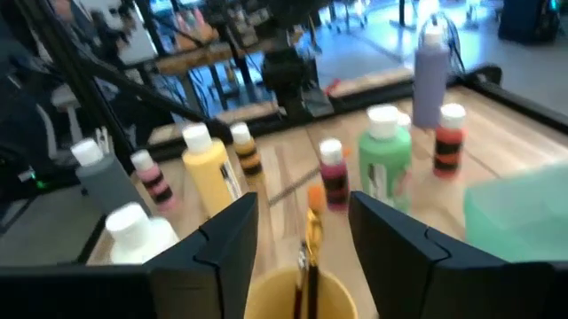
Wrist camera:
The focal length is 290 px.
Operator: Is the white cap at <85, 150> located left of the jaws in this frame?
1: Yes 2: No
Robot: 1
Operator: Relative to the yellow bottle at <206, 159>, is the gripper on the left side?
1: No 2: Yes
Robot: 1
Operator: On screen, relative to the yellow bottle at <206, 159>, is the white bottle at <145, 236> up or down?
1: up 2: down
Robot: 2
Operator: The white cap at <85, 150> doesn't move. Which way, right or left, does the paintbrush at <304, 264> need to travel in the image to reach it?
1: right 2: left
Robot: 2
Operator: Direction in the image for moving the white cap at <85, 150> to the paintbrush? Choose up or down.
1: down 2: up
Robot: 1
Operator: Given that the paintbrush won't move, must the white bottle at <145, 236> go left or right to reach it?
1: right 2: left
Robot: 1
